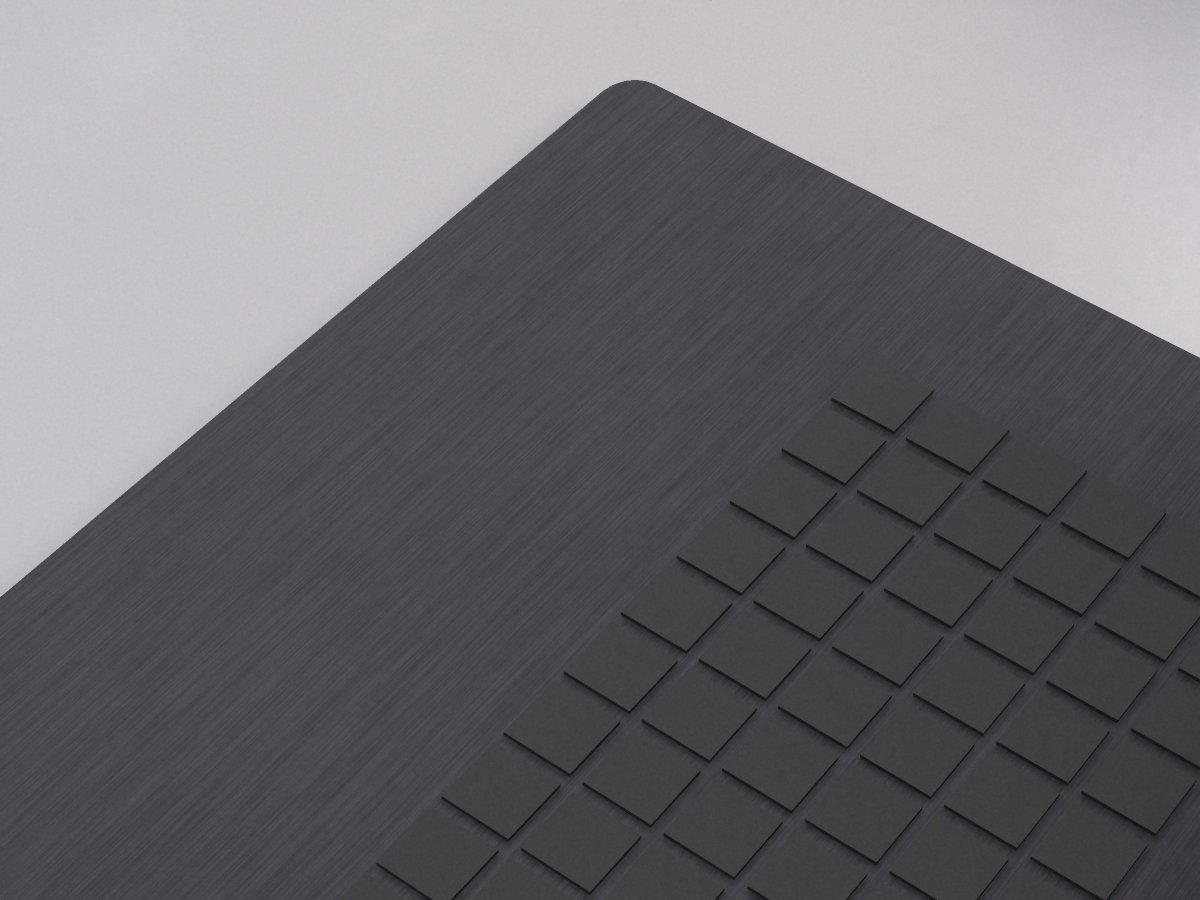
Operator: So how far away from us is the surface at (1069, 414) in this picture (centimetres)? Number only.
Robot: 60.0
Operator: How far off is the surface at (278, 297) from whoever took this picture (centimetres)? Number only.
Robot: 63.4
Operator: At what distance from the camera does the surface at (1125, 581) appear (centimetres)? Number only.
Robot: 56.9
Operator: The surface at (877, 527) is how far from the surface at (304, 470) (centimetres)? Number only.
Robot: 11.9
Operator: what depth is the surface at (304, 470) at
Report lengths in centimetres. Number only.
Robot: 58.2
